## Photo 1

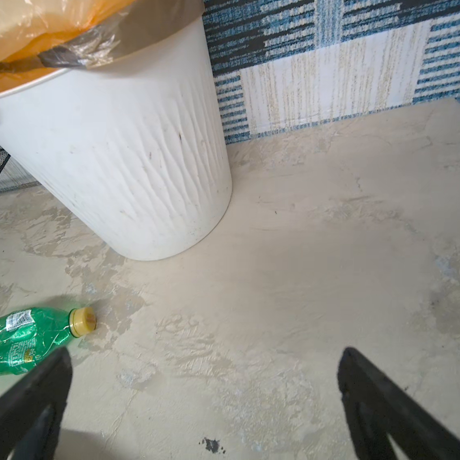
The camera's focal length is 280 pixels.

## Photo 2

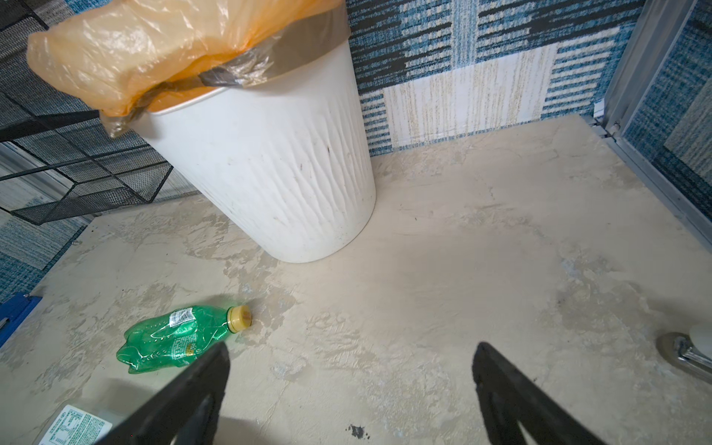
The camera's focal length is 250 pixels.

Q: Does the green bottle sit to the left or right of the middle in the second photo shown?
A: Left.
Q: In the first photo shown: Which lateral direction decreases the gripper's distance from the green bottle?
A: Left.
